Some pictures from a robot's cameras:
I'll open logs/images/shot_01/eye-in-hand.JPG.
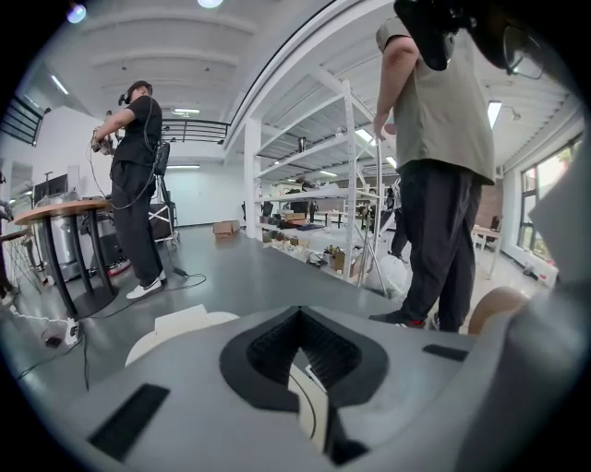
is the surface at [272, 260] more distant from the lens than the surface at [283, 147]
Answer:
no
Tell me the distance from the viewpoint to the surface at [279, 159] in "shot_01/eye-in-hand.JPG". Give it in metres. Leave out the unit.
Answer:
2.64
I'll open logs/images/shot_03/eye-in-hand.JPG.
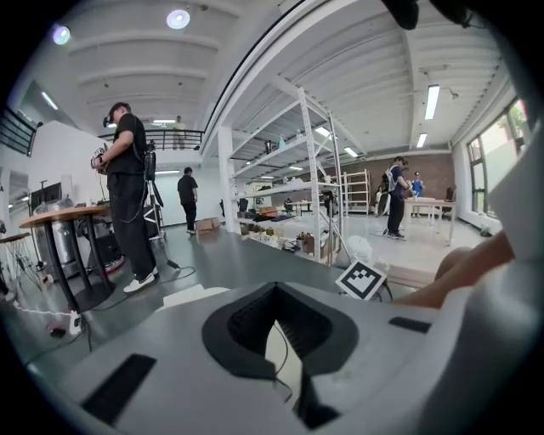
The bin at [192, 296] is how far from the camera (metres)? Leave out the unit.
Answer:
0.25
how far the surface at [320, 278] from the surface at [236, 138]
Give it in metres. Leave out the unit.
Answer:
3.63
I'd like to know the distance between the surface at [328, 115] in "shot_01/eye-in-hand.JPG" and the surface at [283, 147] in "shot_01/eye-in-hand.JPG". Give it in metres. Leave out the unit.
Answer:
1.04
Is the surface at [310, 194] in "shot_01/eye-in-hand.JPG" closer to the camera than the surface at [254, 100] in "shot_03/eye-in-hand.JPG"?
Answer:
yes
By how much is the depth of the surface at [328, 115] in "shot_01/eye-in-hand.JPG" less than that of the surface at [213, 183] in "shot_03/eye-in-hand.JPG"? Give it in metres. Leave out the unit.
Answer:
4.34
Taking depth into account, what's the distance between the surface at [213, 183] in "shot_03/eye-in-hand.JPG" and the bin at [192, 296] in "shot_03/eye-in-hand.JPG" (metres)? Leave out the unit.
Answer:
6.12
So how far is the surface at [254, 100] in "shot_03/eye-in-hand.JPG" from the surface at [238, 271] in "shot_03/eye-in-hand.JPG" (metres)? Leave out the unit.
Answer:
2.93
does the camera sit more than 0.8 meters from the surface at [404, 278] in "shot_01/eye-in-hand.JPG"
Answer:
yes
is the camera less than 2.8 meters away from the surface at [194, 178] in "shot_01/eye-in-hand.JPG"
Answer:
no
